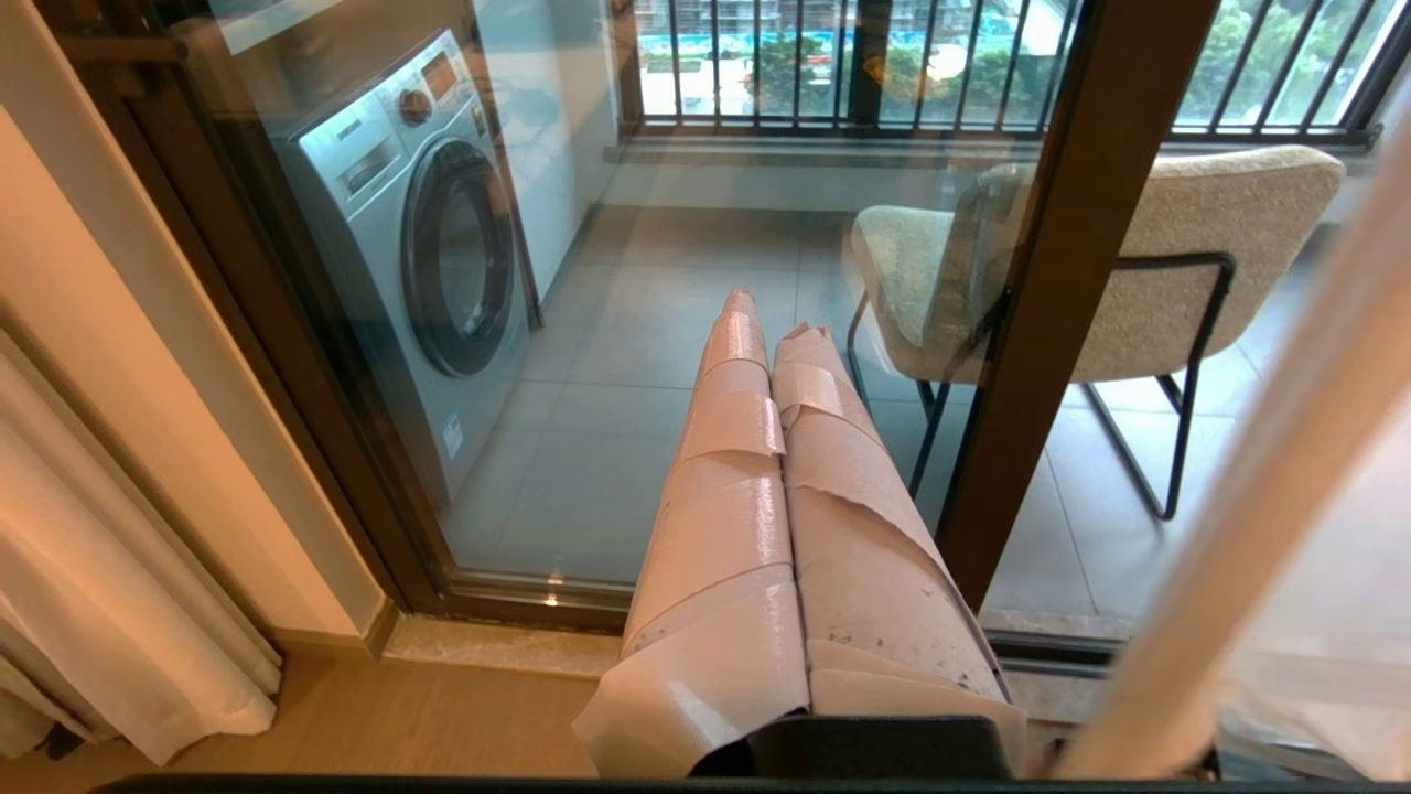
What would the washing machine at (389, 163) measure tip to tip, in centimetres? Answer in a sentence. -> The overall length of the washing machine at (389, 163) works out to 46cm.
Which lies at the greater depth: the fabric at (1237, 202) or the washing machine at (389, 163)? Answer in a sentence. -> When the fabric at (1237, 202) and the washing machine at (389, 163) are compared by camera distance, the farther is the fabric.
